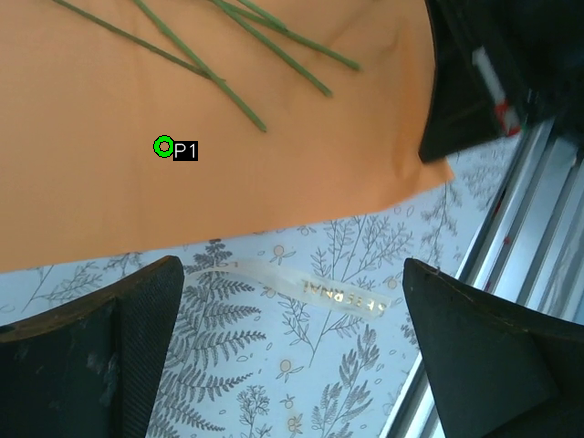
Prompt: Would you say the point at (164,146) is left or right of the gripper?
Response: left

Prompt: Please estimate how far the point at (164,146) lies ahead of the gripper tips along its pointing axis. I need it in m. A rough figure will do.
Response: approximately 0.16 meters

